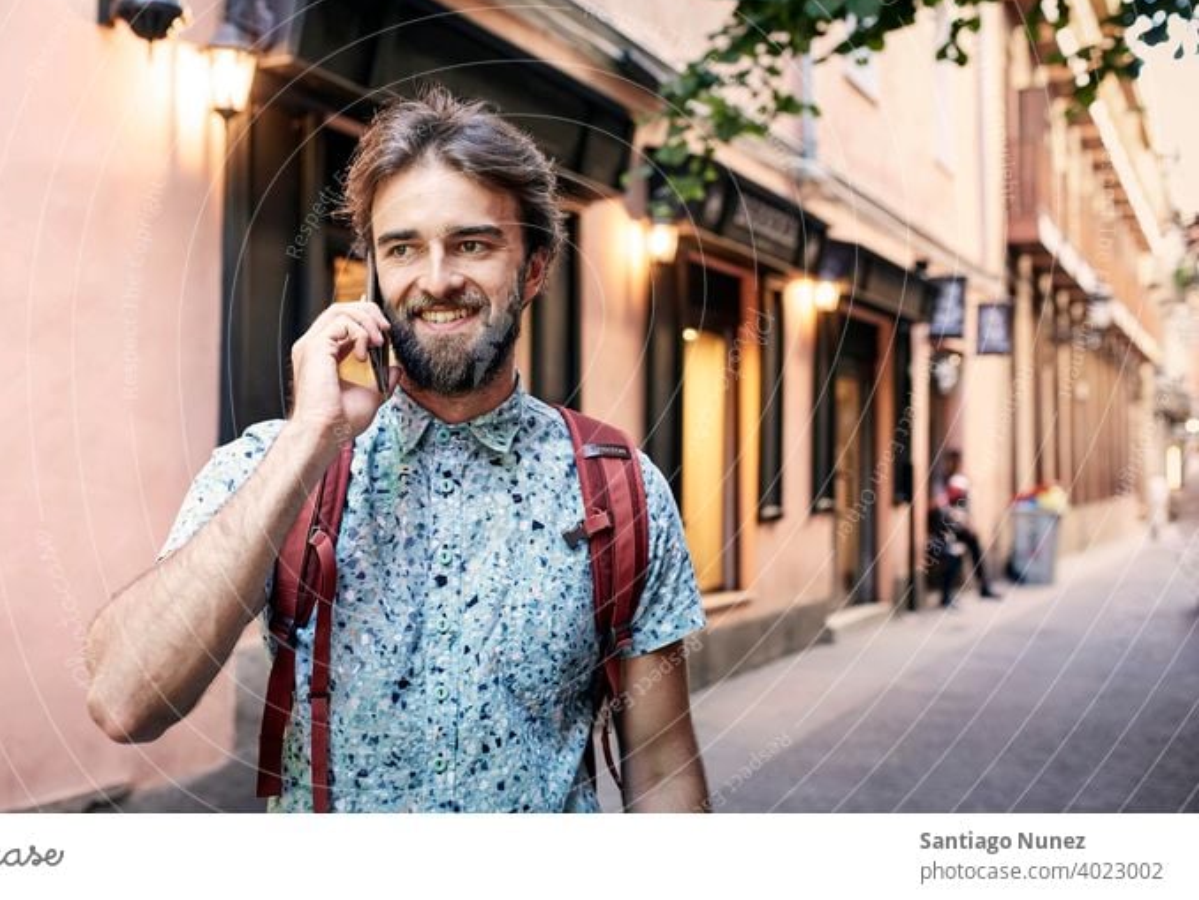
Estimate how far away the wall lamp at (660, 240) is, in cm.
390.6
